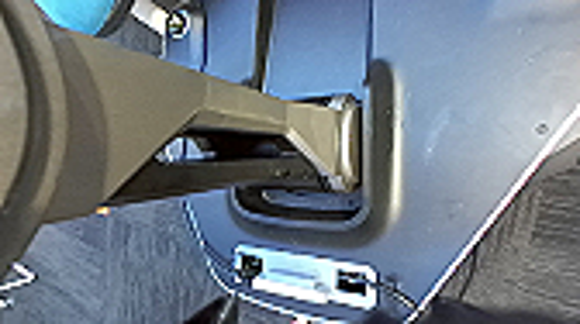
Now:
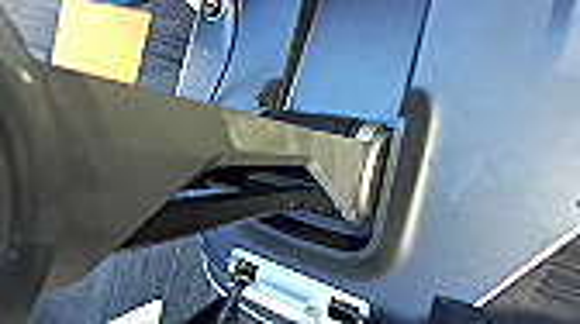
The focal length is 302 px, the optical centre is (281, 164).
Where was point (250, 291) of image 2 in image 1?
[259, 281]
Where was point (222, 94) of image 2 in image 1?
hidden
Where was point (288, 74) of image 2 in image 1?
[258, 70]
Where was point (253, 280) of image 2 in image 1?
[260, 272]
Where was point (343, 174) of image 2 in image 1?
[321, 139]
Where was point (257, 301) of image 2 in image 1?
[268, 289]
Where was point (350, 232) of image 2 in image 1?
[343, 208]
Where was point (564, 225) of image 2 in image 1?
[531, 152]
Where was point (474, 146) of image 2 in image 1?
[438, 99]
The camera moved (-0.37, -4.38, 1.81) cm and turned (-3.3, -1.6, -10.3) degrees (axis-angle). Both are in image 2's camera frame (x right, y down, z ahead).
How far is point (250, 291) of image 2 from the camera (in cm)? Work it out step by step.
In image 1: (259, 281)
Lens distortion: small
With the camera's turn undone = (259, 281) rotated by (3.3, 1.6, 10.3) degrees = (249, 256)
Parallax in y = 256 - 291 = -35 px
Pixels from centre = 256 - 164 = 92 px
Depth = (focal length * move down - pixels from centre * move ahead) / parallax = (302 * (-4.38) - 92 * 1.81) / (-35) = (-1322.76 - 166.52) / (-35) = -1489.28 / (-35) = 42.6 cm
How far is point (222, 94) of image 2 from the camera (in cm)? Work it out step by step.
In image 1: hidden, so can't triangulate
Estimated depth ≈ 53.2 cm
